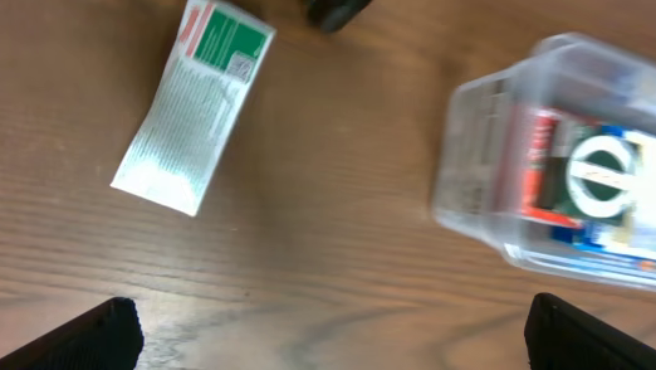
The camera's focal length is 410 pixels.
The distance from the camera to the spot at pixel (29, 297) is 23.7 cm.
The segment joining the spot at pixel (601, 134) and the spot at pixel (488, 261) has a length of 12.7 cm.
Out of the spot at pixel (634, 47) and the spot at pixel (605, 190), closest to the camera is the spot at pixel (605, 190).
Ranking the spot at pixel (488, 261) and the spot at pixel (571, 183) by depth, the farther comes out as the spot at pixel (488, 261).
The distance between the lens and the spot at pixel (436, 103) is 31.0 cm.
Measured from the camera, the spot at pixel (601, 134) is 29.4 cm away.
